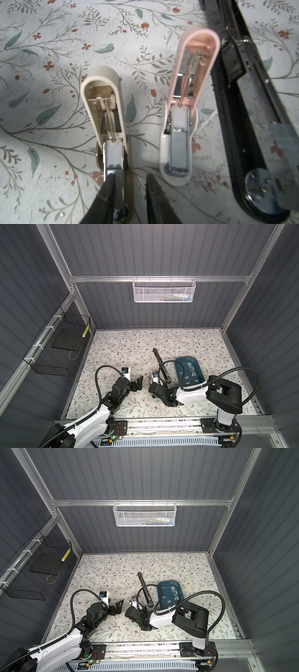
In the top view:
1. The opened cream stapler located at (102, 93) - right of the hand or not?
no
